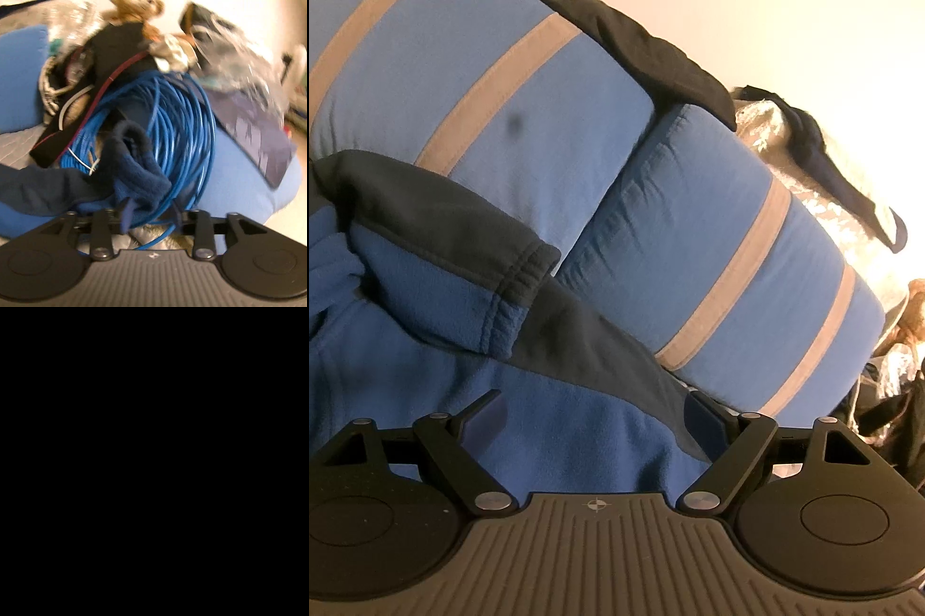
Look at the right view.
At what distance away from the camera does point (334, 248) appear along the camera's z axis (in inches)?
7.04

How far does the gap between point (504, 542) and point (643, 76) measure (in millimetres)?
464

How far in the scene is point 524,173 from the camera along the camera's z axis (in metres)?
0.335

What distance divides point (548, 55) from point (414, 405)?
0.363m

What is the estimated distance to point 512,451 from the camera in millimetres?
201

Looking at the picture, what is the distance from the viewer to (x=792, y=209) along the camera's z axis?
0.441 meters

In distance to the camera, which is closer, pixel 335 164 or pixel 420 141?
pixel 335 164

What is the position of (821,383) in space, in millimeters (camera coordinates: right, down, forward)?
(356, 127, 525)

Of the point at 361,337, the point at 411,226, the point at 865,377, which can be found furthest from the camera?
the point at 865,377

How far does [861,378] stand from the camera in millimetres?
585

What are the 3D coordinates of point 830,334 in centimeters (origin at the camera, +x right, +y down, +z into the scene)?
(35.2, 4.0, 49.9)

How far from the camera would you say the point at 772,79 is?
59.5 centimetres

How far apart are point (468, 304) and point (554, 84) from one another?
262 millimetres

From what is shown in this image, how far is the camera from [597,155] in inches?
14.53

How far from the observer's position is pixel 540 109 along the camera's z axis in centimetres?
32.2

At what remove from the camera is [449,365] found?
218 mm

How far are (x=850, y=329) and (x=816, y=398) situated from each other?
0.133m

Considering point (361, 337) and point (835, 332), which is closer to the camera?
point (361, 337)

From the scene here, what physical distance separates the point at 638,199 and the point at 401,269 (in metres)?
0.269

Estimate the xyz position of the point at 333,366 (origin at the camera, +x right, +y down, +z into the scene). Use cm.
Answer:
(-16.5, 3.3, 15.4)

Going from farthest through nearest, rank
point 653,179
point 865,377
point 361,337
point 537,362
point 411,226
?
point 865,377 > point 653,179 > point 537,362 > point 411,226 > point 361,337

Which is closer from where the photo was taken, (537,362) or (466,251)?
(466,251)

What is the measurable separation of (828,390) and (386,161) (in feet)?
2.303
